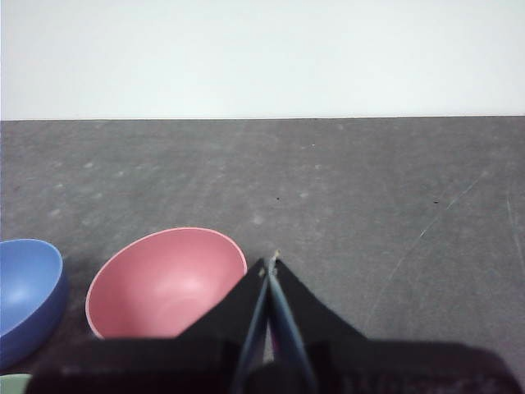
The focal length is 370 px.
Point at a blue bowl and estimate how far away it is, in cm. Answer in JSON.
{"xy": [34, 282], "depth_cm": 42.7}
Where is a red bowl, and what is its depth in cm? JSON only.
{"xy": [153, 289], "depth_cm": 41.0}
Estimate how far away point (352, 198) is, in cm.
55.4
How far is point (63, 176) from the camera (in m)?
0.663
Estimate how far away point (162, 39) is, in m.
0.747
